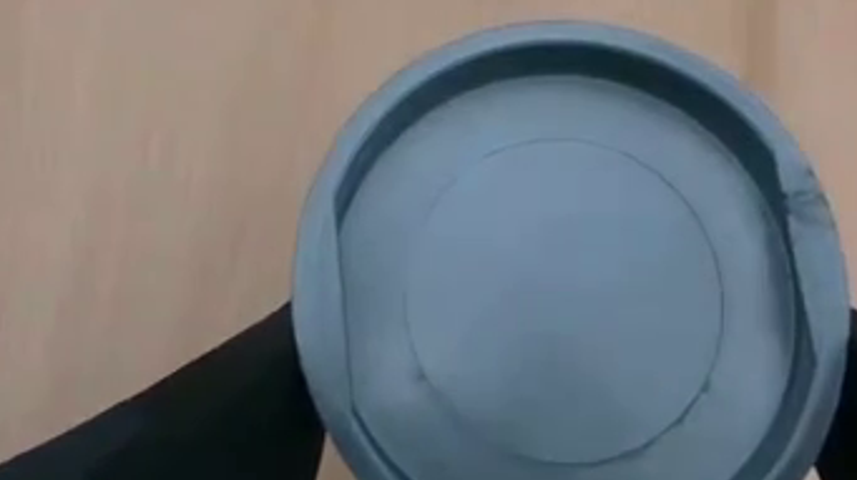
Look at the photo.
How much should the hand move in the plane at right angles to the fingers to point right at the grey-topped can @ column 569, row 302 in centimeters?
Left by 0.1 cm, up by 0.7 cm

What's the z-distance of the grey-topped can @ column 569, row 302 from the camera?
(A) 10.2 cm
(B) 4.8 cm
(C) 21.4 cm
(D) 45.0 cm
A

